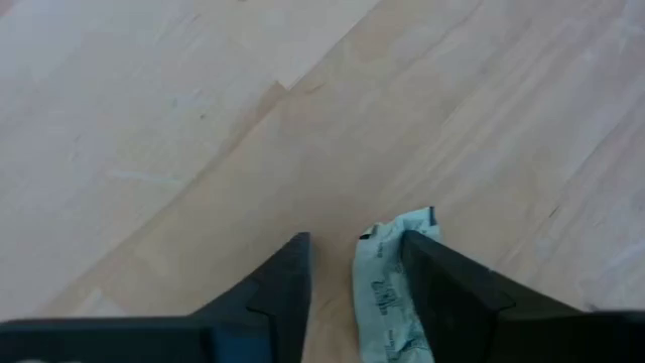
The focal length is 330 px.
The spot at column 66, row 301 is at a depth of four inches.
The spot at column 315, row 72 is at a depth of four inches.
The spot at column 147, row 296 is at a depth of four inches.
The spot at column 345, row 338 is at a depth of four inches.
The spot at column 619, row 85 is at a depth of five inches.
The spot at column 513, row 247 is at a depth of four inches.
In the real scene, the spot at column 619, row 85 and the spot at column 147, row 296 are separated by seven inches, point to point.
